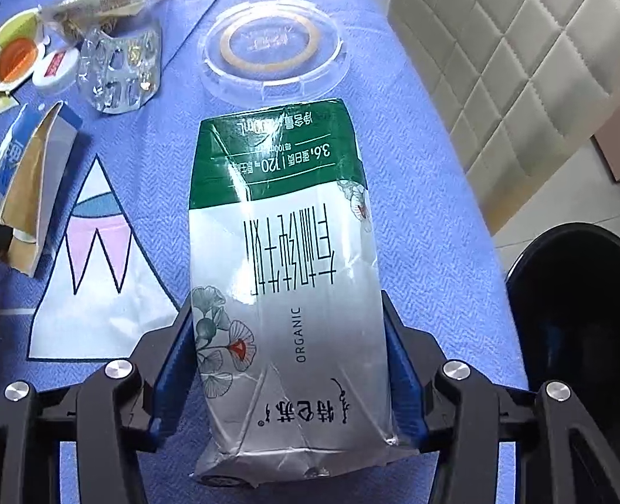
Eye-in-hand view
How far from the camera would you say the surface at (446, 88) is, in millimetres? 425
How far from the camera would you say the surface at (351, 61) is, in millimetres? 187
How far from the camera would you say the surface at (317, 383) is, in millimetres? 93
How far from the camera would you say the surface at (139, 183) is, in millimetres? 159
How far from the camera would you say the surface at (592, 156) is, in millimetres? 1112
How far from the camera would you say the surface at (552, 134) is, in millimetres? 259
